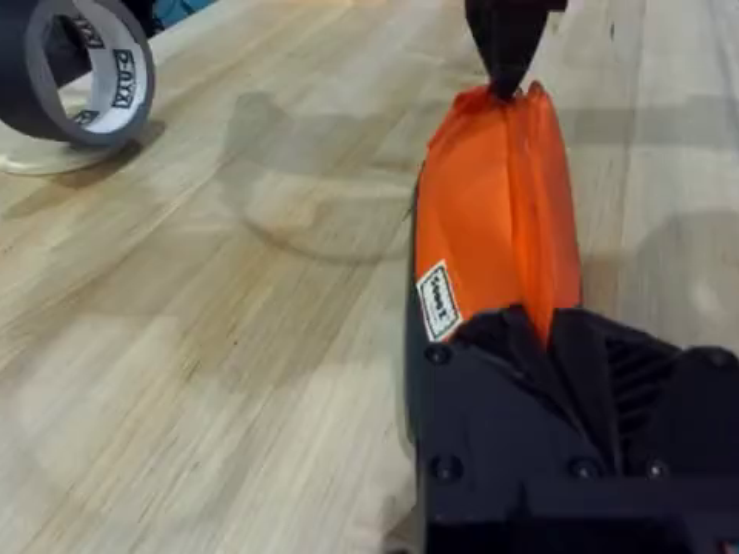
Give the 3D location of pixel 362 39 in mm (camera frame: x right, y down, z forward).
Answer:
(-6, -241, 572)

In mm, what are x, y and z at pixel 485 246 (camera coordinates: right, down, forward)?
(47, -12, 225)

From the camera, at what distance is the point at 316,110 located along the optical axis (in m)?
0.463

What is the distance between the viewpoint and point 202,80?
0.493m

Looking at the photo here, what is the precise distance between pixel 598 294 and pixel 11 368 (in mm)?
304

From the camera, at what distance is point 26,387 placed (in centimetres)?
26.7

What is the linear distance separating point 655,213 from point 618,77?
0.717 ft

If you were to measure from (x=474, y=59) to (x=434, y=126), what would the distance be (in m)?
0.143

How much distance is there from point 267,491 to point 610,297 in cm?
21.2

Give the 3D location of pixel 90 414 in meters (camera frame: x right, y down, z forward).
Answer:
(-0.123, 0.061, 0.257)

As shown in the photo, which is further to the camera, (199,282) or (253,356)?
(199,282)

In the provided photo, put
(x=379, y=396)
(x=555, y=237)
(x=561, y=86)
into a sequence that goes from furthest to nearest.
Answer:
(x=561, y=86) → (x=379, y=396) → (x=555, y=237)

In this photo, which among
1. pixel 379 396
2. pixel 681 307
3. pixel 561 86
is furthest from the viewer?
pixel 561 86

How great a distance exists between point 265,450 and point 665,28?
0.649 meters

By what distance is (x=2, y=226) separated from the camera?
13.76 inches

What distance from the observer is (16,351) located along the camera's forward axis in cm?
28.2

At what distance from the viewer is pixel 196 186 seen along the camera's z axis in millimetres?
382

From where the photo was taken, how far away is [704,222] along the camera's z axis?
0.366 metres

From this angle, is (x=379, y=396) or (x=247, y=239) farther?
(x=247, y=239)

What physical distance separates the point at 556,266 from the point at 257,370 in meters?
0.150

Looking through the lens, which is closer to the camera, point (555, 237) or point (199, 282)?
point (555, 237)

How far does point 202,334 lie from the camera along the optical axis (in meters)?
0.291

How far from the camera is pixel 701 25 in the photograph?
24.82 inches
